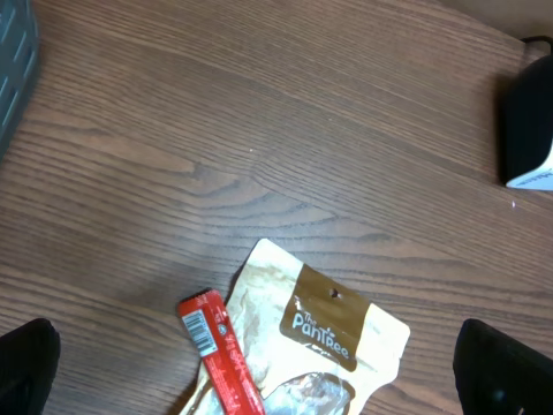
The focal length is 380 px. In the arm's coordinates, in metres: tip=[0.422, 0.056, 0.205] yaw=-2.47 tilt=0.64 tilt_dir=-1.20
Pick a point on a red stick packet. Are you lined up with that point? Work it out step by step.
Red stick packet: at (204, 315)
Going straight down, the gripper lands at: (191, 290)
Gap right in the picture ≈ 0.008 m
Gap up in the picture ≈ -0.018 m
Picture right, in the arm's axes = (cos(yaw), sin(yaw)) = (cos(-2.47), sin(-2.47)) = (-0.783, -0.622)
Picture up, in the arm's axes = (-sin(yaw), cos(yaw)) = (0.622, -0.783)
Move = gap right × picture right + gap up × picture up = 0.008 × (-0.783, -0.622) + (-0.018) × (0.622, -0.783) = (-0.017, 0.009) m
Goal = tip + move = (0.422, 0.056) + (-0.017, 0.009) = (0.405, 0.065) m
Length of the move = √((-0.017)² + 0.009²) = 0.019 m
Lined up (within 0.02 m)? 0.019 < 0.02, so yes
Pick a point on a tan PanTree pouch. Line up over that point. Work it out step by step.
Tan PanTree pouch: at (322, 340)
Going straight down, the gripper lands at: (191, 290)
Gap right in the picture ≈ 0.098 m
Gap up in the picture ≈ -0.037 m
Picture right, in the arm's axes = (cos(yaw), sin(yaw)) = (cos(-2.47), sin(-2.47)) = (-0.783, -0.622)
Picture up, in the arm's axes = (-sin(yaw), cos(yaw)) = (0.622, -0.783)
Move = gap right × picture right + gap up × picture up = 0.098 × (-0.783, -0.622) + (-0.037) × (0.622, -0.783) = (-0.100, -0.032) m
Goal = tip + move = (0.422, 0.056) + (-0.100, -0.032) = (0.322, 0.024) m
Length of the move = √((-0.100)² + (-0.032)²) = 0.105 m
Lined up already (within 0.02 m)? 0.105 ≥ 0.02, so no
